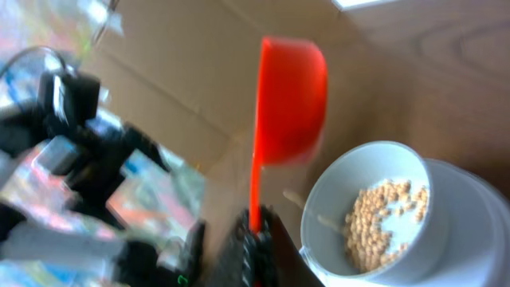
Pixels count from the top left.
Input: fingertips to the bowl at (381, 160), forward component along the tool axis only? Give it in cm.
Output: 13.2 cm.
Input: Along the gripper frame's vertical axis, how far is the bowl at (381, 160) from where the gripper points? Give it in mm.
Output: Down 40 mm.
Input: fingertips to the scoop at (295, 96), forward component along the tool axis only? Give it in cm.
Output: 2.4 cm.
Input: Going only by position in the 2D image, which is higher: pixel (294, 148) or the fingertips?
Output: Pixel (294, 148).
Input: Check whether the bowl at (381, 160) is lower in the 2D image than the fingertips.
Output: No.
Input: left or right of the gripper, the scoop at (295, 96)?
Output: Right.
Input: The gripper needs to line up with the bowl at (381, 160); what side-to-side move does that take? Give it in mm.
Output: Right 114 mm.
